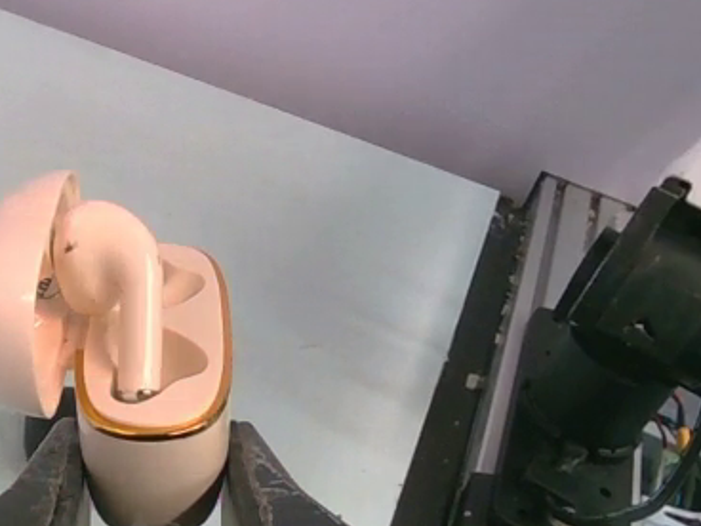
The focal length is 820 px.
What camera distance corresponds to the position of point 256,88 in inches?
31.11

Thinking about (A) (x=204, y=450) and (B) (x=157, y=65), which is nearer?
(A) (x=204, y=450)

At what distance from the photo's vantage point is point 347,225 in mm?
623

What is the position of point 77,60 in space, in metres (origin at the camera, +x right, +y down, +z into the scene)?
(-0.243, -0.182, 0.715)

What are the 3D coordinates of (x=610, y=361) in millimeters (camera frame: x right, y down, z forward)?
(127, 51, 442)

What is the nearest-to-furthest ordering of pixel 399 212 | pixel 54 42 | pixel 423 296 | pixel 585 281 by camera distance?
pixel 585 281 < pixel 423 296 < pixel 399 212 < pixel 54 42

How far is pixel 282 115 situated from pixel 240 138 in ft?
0.219

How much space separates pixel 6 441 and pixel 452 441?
0.251 metres

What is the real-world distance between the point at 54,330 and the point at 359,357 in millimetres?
406

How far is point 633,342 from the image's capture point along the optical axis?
40.8 centimetres

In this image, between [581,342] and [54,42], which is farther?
[54,42]

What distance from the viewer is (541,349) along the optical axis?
546mm

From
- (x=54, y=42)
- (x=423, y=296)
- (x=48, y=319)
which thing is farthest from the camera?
(x=54, y=42)

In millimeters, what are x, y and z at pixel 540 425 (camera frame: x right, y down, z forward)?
(103, 92, 484)

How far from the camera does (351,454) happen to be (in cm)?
44.4

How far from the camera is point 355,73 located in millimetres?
762

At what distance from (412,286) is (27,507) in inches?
19.62

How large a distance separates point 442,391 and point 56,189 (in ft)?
1.377

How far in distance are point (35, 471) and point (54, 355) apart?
17mm

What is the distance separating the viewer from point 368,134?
0.788 meters

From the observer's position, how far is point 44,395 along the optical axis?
10.1 cm

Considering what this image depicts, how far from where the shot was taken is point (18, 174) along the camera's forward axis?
555mm

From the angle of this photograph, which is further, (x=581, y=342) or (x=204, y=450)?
(x=581, y=342)
